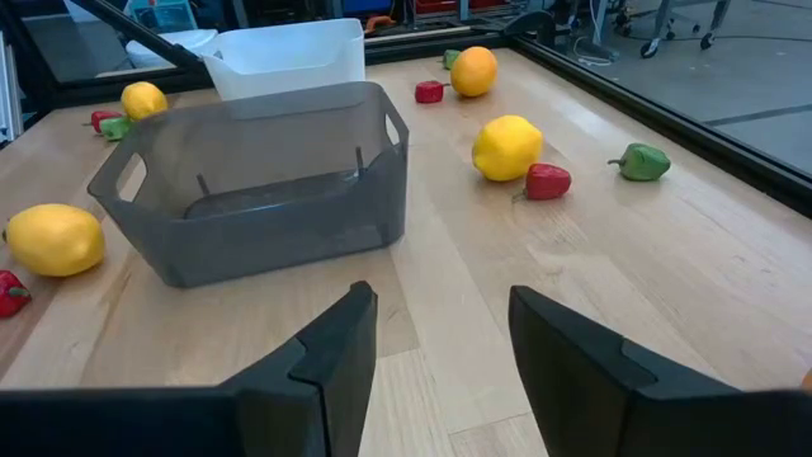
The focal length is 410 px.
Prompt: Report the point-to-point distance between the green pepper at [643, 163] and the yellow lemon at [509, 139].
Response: 11.6cm

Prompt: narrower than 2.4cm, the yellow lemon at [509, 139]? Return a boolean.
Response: false

